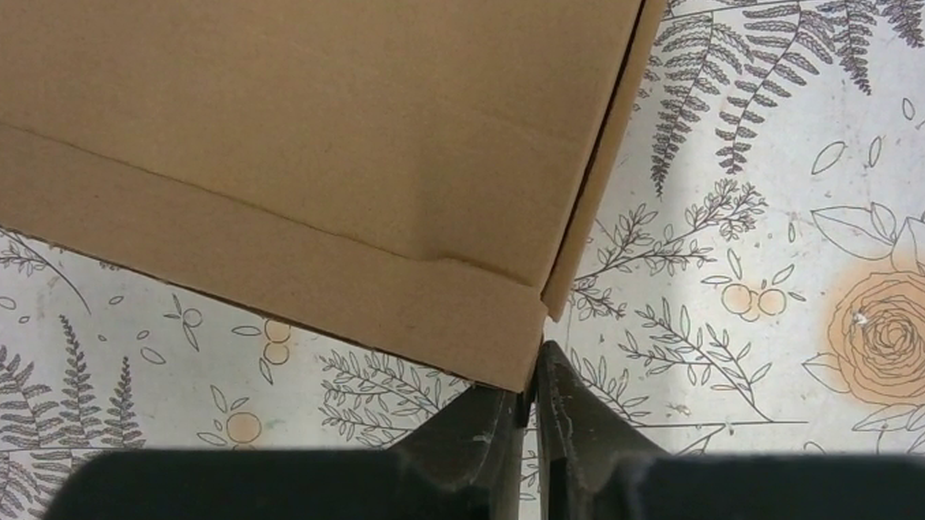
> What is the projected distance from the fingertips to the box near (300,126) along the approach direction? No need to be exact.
Around 35 millimetres forward.
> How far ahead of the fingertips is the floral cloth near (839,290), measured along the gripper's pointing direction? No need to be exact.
Around 30 millimetres forward.
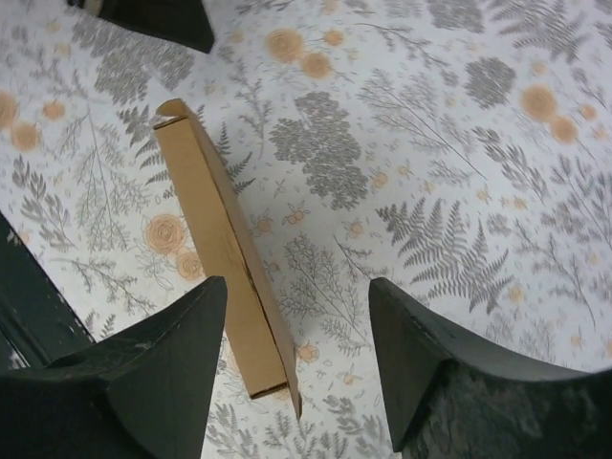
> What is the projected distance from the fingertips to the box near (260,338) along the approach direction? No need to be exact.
Around 40 millimetres forward.
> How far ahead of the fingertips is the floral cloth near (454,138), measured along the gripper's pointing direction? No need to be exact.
Around 284 millimetres forward.
